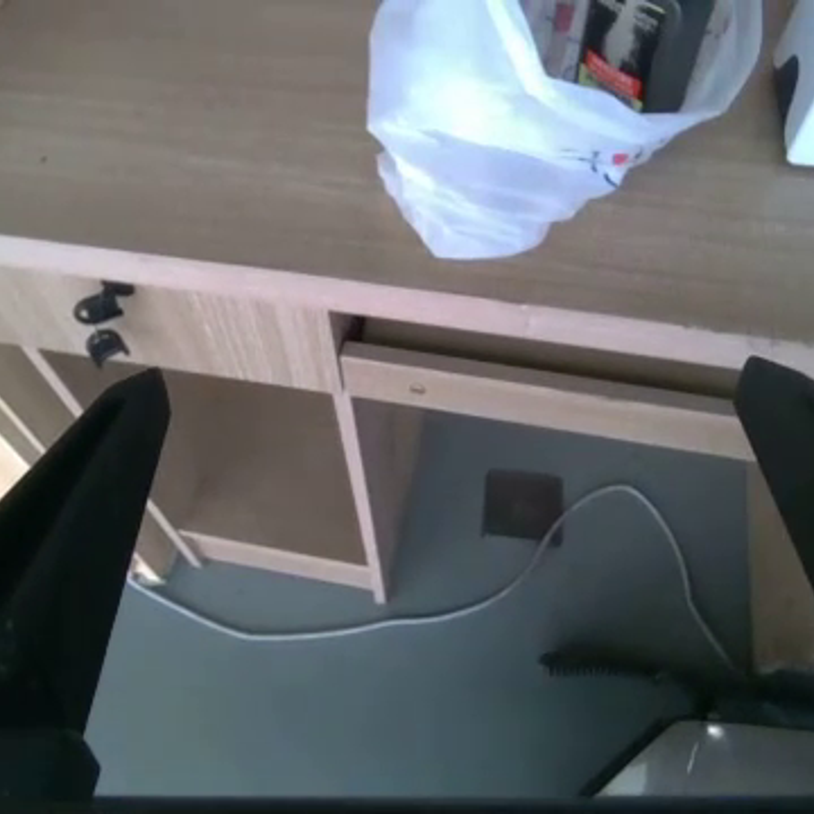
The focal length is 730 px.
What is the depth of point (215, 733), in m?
0.98
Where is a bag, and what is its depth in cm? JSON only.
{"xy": [537, 114], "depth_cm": 34.2}
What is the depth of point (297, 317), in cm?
49.0
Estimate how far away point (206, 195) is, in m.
0.47
